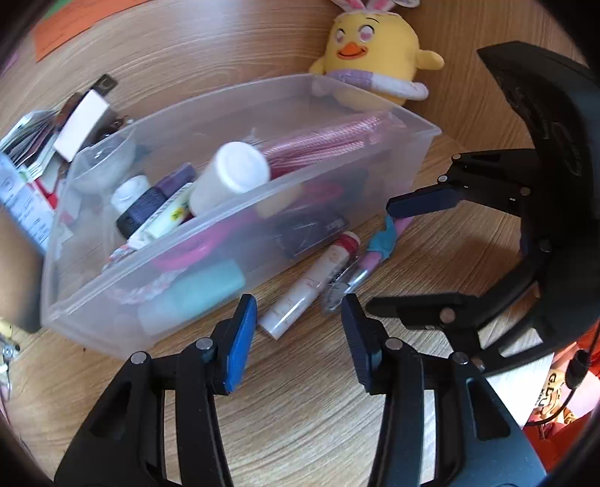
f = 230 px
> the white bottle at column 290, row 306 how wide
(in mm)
14 mm
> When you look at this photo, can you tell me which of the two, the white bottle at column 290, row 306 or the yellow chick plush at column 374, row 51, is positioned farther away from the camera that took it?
the yellow chick plush
